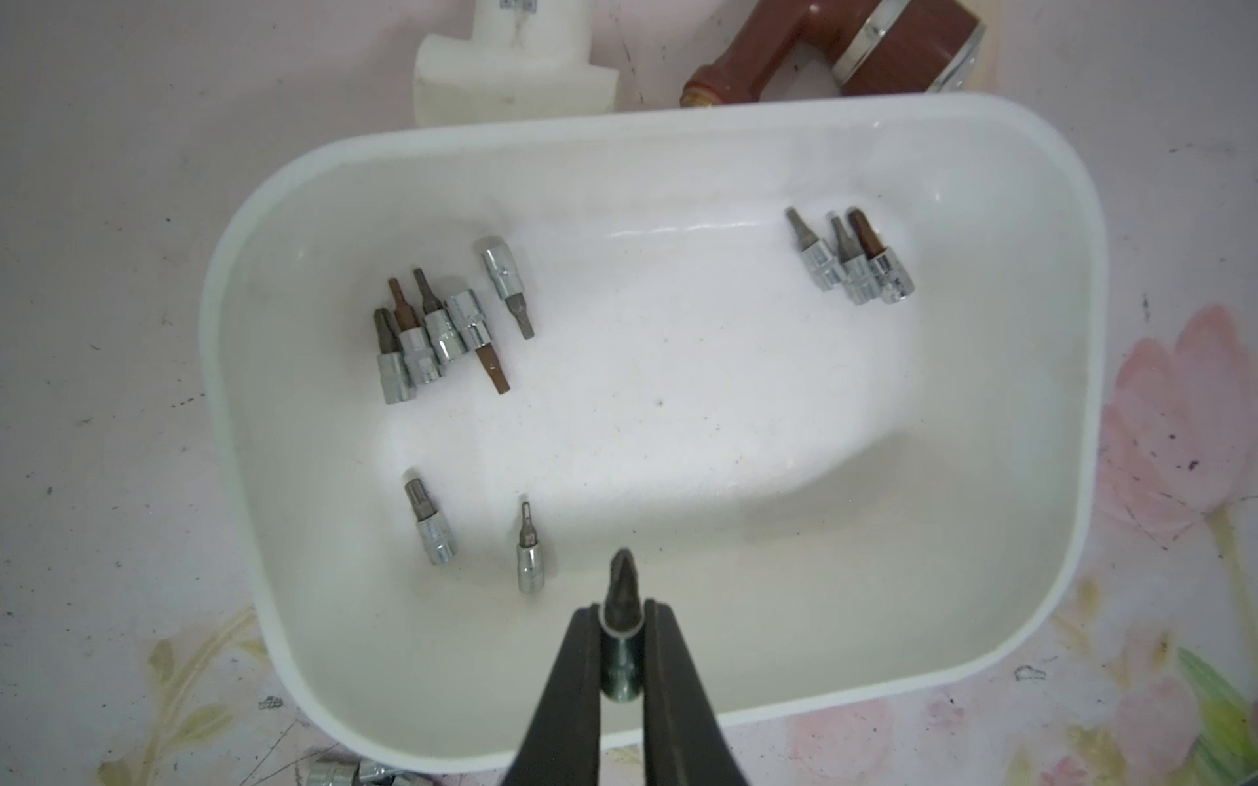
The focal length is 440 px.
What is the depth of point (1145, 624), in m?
0.229
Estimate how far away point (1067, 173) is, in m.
0.122
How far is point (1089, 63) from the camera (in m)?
0.185
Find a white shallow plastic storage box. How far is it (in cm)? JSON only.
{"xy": [832, 462], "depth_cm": 19.5}
